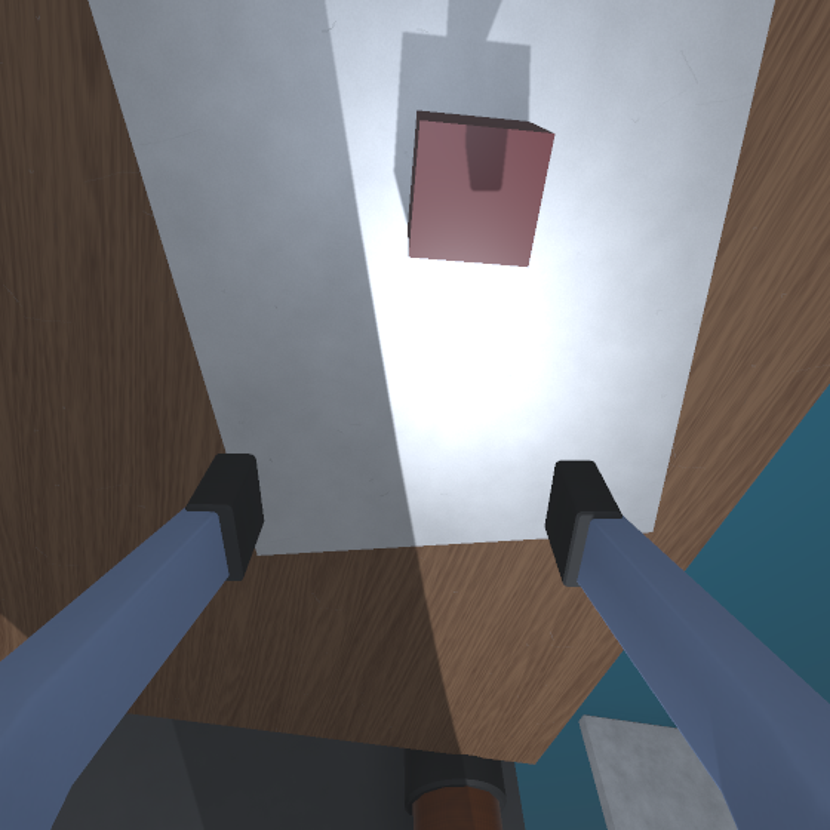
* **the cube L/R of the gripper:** right
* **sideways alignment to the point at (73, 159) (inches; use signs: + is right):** -5.3
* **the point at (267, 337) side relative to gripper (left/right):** left
